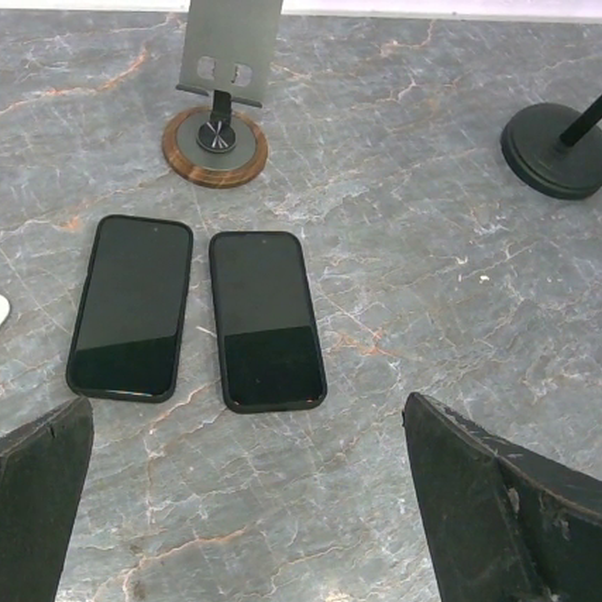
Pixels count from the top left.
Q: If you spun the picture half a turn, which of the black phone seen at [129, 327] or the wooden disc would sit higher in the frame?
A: The black phone.
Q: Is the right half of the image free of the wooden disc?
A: Yes.
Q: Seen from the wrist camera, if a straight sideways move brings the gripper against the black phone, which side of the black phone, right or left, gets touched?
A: Right.
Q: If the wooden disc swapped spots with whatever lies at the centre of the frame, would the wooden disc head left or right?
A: Right.
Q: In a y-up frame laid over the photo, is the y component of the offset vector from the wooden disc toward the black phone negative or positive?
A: Negative.
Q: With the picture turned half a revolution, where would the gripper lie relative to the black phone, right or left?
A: Left.
